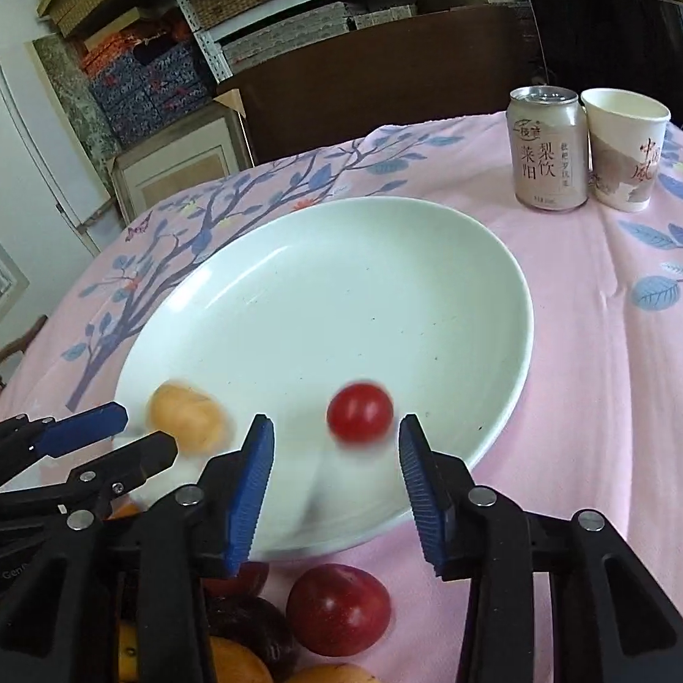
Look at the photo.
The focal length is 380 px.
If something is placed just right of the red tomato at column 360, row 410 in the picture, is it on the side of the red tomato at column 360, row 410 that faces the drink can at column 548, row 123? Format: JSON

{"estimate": "yes"}

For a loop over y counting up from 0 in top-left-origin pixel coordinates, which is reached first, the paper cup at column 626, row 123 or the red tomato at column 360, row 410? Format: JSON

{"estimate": "the paper cup"}

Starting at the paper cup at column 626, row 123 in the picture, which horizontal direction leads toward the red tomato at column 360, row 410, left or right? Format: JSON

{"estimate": "left"}

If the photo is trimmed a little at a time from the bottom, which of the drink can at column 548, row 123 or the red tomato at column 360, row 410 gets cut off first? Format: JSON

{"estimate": "the red tomato"}

